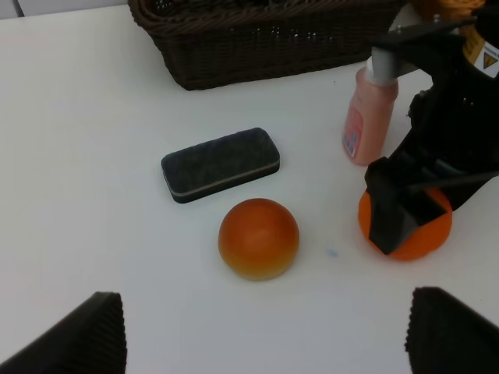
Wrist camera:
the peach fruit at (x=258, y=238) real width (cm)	6.7
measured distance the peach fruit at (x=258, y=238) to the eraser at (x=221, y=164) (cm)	10.8
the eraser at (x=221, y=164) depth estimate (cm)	45.7
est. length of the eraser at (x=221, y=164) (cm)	11.3
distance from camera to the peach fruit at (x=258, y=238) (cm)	37.6
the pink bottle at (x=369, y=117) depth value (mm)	424
